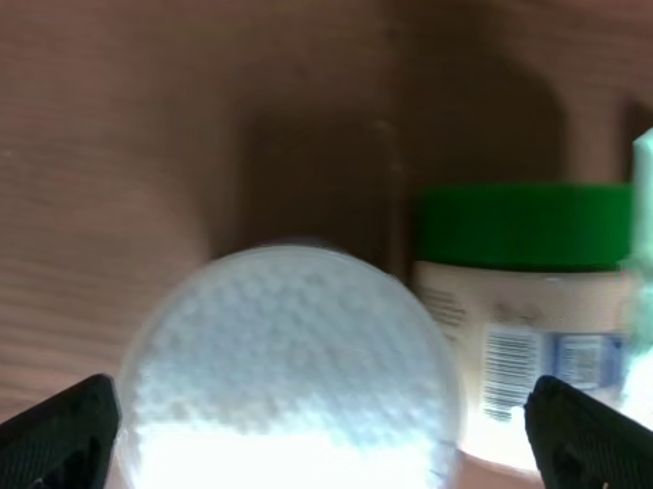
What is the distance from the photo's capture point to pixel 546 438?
8.8 cm

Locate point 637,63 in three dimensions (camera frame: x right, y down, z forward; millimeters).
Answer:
(127, -74, 181)

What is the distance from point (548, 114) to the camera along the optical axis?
7.12 inches

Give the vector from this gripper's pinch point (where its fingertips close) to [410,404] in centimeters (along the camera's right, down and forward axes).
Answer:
(2.1, 0.1, 0.2)

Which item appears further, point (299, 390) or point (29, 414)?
point (299, 390)

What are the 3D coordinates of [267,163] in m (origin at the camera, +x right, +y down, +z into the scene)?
(-0.024, -0.032, 0.175)

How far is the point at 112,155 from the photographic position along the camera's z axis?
0.561 ft

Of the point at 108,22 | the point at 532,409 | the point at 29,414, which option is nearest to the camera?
the point at 29,414

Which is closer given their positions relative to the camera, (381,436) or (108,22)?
(381,436)

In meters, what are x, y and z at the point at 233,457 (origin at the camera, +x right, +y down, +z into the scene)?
(-0.020, 0.046, 0.094)

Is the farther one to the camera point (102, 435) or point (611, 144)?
point (611, 144)

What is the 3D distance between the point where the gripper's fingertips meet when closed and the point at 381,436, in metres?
0.016

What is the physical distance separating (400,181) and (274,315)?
102 mm

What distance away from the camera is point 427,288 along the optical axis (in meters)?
0.141

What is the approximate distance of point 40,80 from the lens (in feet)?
0.547

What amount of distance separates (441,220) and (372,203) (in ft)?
0.139

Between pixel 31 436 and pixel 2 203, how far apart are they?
0.138 meters

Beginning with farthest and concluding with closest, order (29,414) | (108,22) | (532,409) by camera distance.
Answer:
1. (108,22)
2. (532,409)
3. (29,414)

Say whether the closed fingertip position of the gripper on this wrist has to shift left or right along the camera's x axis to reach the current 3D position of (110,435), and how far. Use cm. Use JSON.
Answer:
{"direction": "left", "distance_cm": 4.4}

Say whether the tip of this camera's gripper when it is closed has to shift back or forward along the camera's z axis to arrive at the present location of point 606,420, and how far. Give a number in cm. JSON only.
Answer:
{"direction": "back", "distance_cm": 2.3}

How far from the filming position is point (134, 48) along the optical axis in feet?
0.551

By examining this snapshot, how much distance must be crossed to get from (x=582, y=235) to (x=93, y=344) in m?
0.179

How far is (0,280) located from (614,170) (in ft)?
0.834

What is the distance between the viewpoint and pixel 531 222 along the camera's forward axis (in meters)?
0.122

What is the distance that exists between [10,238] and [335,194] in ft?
0.426

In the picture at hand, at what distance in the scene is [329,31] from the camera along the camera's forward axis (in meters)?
0.172

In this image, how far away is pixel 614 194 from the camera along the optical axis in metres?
0.121
